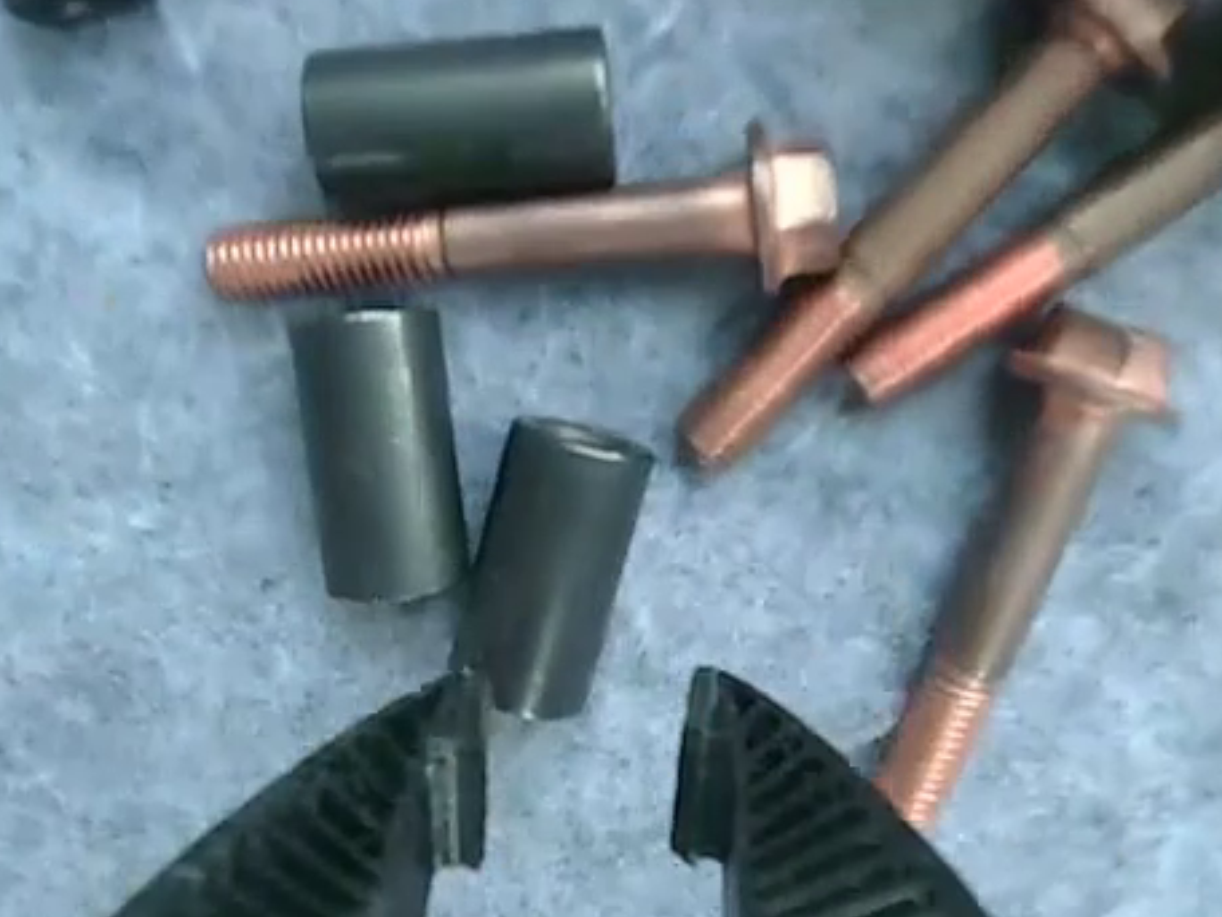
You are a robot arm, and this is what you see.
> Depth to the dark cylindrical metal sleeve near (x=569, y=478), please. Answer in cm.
13.8 centimetres from the camera.
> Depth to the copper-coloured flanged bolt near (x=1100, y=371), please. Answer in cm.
13.4 centimetres from the camera.
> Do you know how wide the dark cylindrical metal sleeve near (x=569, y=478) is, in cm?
roughly 1.7 centimetres
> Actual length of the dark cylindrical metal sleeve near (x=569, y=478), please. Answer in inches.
Around 1.4 inches long.
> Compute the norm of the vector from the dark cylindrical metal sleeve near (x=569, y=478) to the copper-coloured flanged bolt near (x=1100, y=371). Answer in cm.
approx 6.0 centimetres
